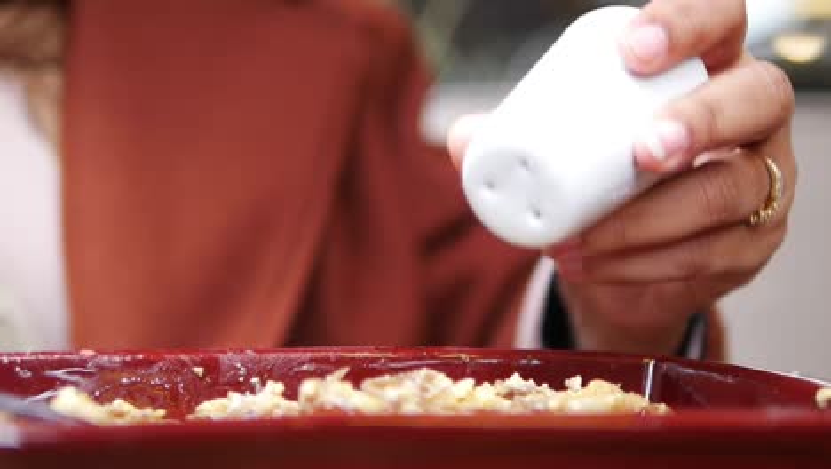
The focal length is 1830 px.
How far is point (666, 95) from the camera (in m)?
0.426
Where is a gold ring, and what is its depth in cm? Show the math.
Position in the image: (771, 196)
Endpoints: (760, 224), (776, 166)
Span in the image = √((776 − 760)² + (224 − 166)²) = 60 px
Real span ≈ 1.6 cm
Depth = focal length × real span / span in the image = 1830 × 1.6 / 60 = 48.8 cm
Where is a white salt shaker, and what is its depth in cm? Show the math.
Position in the image: (569, 135)
Endpoints: (492, 231), (636, 9)
Span in the image = √((636 − 492)² + (231 − 9)²) = 265 px
Real span ≈ 5.9 cm
Depth = focal length × real span / span in the image = 1830 × 5.9 / 265 = 40.7 cm
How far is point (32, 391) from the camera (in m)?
0.404
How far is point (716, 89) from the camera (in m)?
0.445
